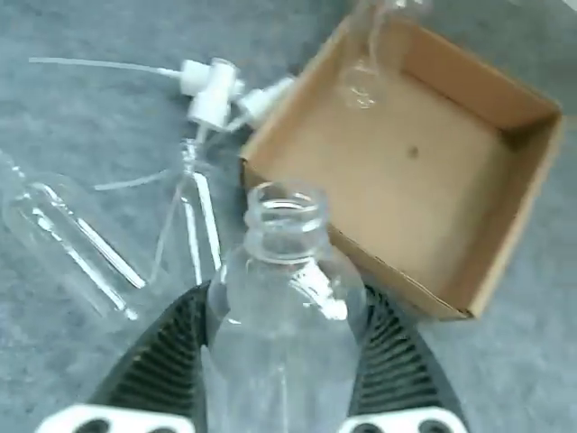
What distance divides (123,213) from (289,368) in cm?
17.8

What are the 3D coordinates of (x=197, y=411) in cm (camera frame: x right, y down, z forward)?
(-2.1, 4.0, 8.4)

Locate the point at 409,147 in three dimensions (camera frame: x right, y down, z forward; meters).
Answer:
(0.077, -0.049, 0.284)

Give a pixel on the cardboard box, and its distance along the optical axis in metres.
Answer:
(442,199), 0.274 metres

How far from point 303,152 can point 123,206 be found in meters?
0.119

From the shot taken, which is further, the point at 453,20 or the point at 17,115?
the point at 453,20

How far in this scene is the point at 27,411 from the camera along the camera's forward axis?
0.679 ft

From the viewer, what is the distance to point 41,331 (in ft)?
0.722

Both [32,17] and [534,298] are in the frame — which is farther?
[32,17]

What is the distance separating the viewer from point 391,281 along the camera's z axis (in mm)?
235

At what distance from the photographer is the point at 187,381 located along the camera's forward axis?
90mm

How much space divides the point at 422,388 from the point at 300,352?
0.034 meters

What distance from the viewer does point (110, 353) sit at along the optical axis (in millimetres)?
221

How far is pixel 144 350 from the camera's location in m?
0.093

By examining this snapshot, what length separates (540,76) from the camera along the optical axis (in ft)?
1.048

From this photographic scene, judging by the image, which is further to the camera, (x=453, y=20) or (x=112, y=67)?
(x=453, y=20)

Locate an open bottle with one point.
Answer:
(286, 226)

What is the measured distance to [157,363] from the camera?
0.298ft

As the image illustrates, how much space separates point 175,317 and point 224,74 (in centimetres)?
18.6
